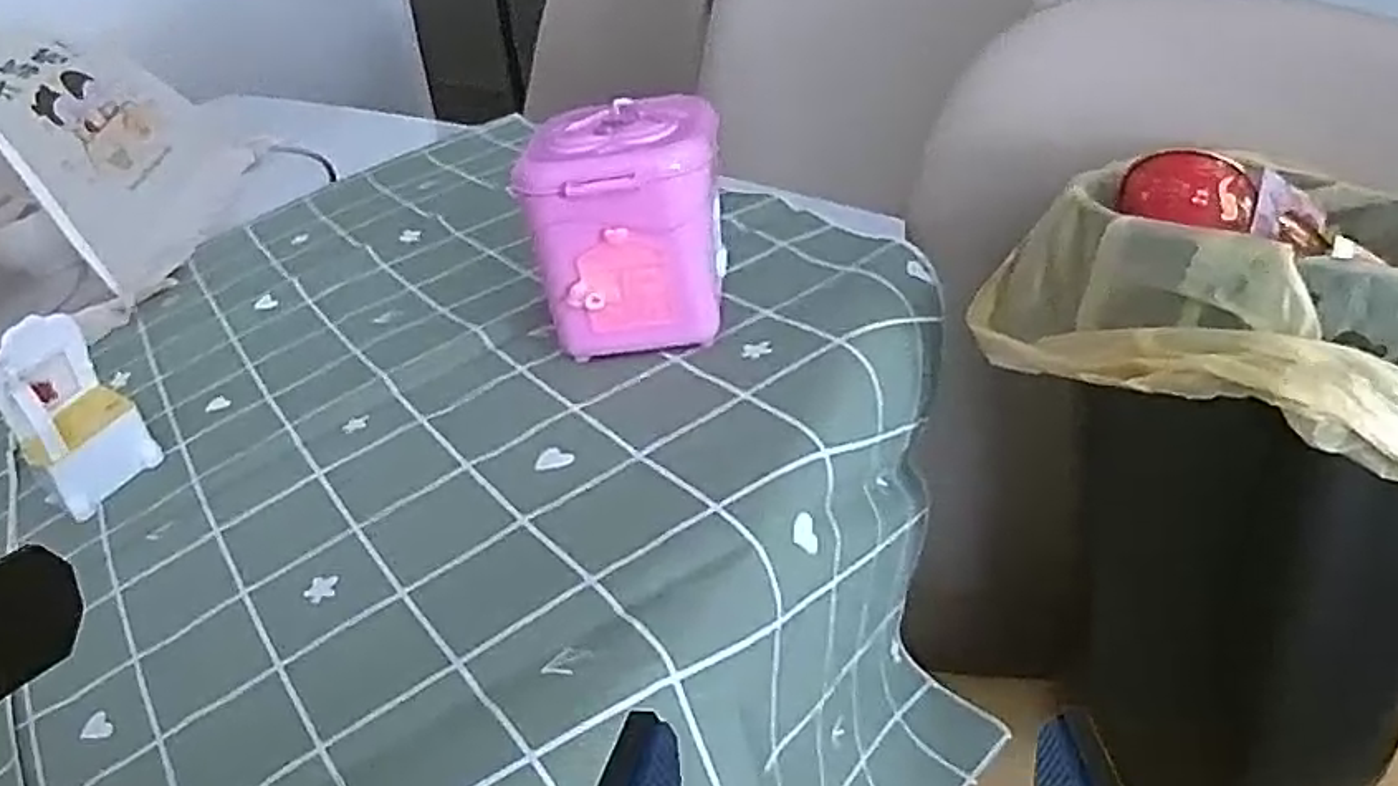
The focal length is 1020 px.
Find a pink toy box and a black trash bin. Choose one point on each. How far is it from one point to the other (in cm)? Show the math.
Pink toy box: at (626, 235), depth ≈ 38.5 cm
Black trash bin: at (1251, 599), depth ≈ 38.0 cm
Difference across the image ≈ 28.4 cm
Depth difference = 38.5 - 38.0 = 0.5 cm
Total distance = √(difference across the image² + depth difference²) = √(28.4² + 0.5²) = 28.4 cm
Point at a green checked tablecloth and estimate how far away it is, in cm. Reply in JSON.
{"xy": [391, 566], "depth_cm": 32.8}
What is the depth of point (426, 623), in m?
0.305
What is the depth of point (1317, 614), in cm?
37.2
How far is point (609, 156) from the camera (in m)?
0.371
